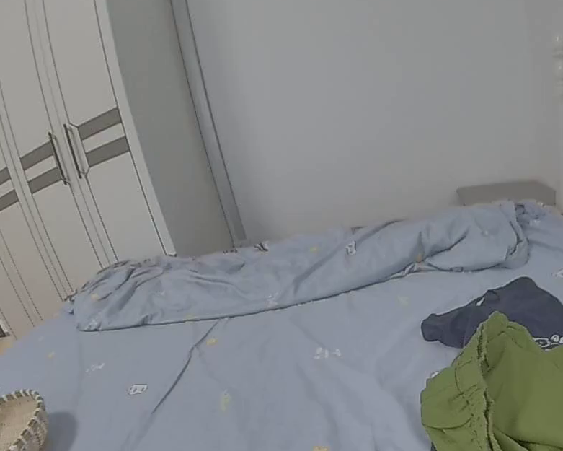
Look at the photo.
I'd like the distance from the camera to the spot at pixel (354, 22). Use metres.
1.62 m
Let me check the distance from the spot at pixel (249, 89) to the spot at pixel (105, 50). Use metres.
0.68 m
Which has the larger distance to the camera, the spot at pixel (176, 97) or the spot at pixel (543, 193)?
The spot at pixel (176, 97)
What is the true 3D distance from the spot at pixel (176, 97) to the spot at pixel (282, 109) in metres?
0.50 m
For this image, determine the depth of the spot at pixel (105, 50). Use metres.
1.45 m
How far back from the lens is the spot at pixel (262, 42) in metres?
1.78 m
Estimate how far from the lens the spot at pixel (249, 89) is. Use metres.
1.86 m
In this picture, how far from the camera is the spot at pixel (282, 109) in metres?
1.84 m
